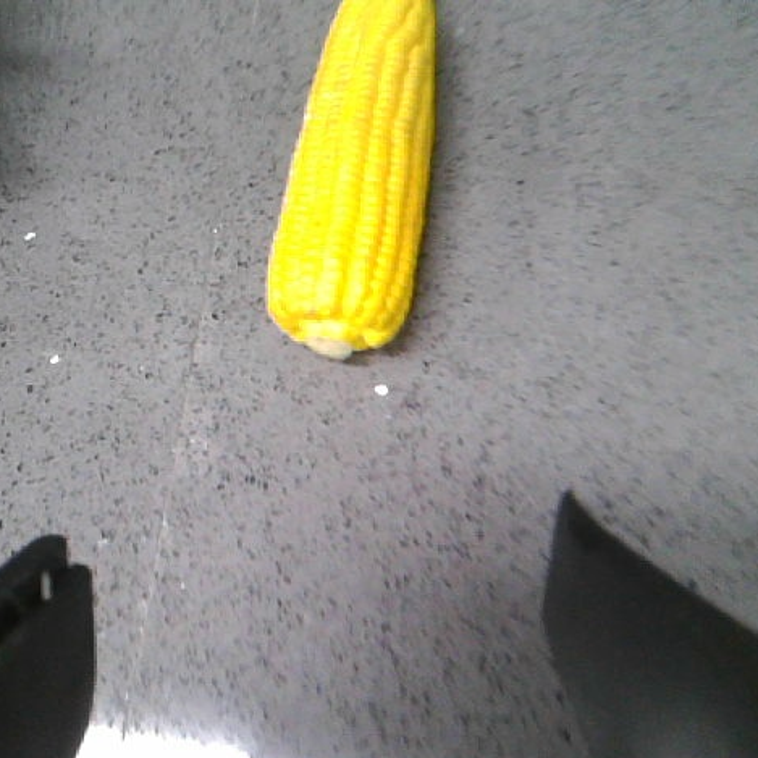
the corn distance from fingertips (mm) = 186
